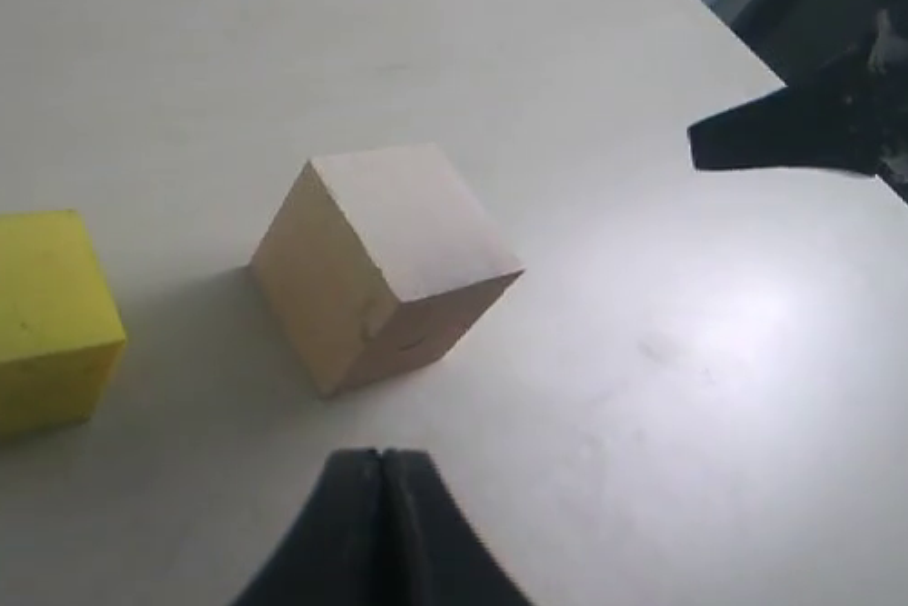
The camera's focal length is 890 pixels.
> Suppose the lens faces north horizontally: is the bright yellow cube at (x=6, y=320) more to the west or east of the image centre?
west
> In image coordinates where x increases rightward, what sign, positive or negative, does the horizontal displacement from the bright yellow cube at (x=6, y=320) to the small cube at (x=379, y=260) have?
positive
